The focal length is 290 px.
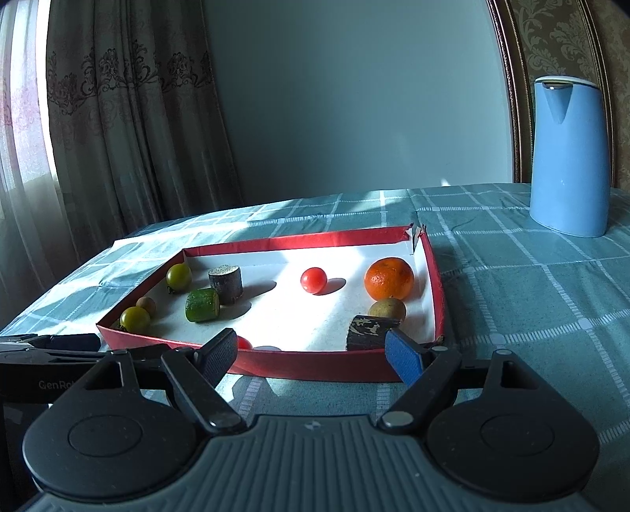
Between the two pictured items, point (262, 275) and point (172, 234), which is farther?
point (172, 234)

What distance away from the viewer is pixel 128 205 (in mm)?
878

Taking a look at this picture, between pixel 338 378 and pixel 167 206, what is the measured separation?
1100 mm

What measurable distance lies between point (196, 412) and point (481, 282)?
27.1cm

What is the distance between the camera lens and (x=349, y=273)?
0.313 m

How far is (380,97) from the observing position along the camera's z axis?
935 mm

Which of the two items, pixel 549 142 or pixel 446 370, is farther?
pixel 549 142

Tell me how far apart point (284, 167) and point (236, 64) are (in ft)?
1.844

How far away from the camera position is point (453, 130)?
2.845 ft

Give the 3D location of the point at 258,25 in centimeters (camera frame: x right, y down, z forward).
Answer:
(-23.6, -104.5, 97.0)

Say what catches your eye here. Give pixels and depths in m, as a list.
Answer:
- orange mandarin (389, 278): 0.242 m

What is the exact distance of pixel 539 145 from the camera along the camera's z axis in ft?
1.043

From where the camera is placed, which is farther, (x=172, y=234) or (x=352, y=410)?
(x=172, y=234)

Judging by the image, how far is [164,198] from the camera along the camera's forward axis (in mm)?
1045

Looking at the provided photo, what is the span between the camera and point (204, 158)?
121.1 cm

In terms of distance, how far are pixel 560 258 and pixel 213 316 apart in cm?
39.0

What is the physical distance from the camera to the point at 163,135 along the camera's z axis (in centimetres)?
95.9

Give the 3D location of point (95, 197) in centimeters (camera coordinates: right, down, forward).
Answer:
(-77.5, -23.6, 82.6)
